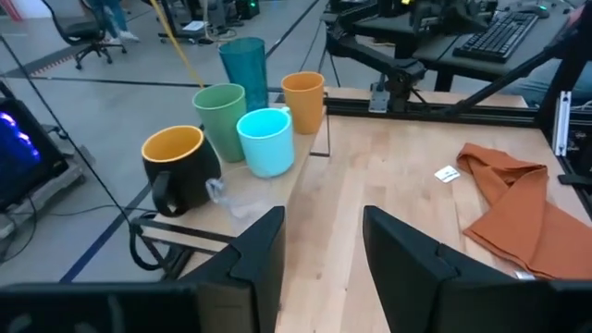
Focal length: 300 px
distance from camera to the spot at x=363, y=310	0.47 meters.
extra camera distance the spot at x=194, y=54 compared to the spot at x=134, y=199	1.99 meters.
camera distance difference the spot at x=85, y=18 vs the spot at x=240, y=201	3.42 meters.
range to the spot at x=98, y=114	2.90 meters.
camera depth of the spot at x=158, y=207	0.39 meters.
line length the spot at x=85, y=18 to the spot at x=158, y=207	4.82 meters.
